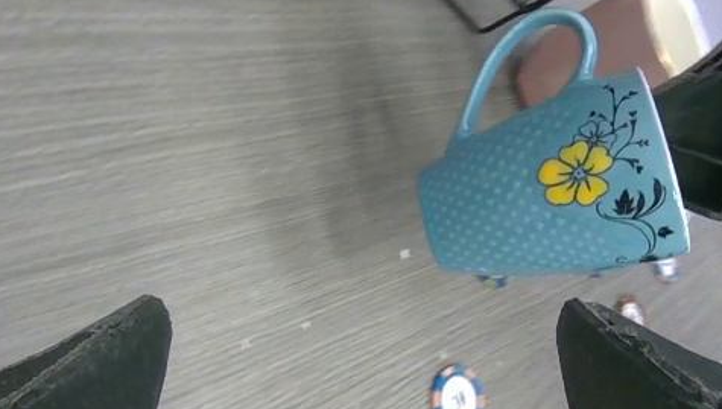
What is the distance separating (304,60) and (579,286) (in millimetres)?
263

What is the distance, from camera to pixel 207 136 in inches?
12.30

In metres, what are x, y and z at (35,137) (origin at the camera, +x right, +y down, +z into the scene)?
(-0.127, -0.026, 0.263)

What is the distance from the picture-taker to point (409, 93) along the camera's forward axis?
411 millimetres

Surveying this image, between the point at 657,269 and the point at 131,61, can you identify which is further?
the point at 657,269

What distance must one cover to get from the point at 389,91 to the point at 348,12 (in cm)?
5.2

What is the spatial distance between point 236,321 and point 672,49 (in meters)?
0.337

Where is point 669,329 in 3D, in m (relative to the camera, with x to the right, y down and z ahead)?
(0.266, 0.108, 0.550)

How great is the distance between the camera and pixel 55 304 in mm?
251

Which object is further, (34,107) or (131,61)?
(131,61)

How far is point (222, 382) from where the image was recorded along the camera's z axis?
0.933ft

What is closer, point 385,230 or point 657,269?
point 385,230

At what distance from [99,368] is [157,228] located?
0.594 ft

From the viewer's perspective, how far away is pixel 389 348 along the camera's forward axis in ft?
1.142

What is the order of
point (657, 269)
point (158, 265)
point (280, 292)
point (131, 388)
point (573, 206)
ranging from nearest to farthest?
point (131, 388)
point (573, 206)
point (158, 265)
point (280, 292)
point (657, 269)

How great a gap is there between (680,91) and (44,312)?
0.274 meters

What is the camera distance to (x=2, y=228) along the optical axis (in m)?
0.246

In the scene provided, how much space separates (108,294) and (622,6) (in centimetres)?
34.2

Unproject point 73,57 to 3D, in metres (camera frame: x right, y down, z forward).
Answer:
(-0.120, -0.061, 0.281)

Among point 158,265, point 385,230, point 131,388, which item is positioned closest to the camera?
point 131,388

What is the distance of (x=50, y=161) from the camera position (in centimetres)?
26.4

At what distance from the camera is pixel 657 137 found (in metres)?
0.239

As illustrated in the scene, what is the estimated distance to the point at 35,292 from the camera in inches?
9.76
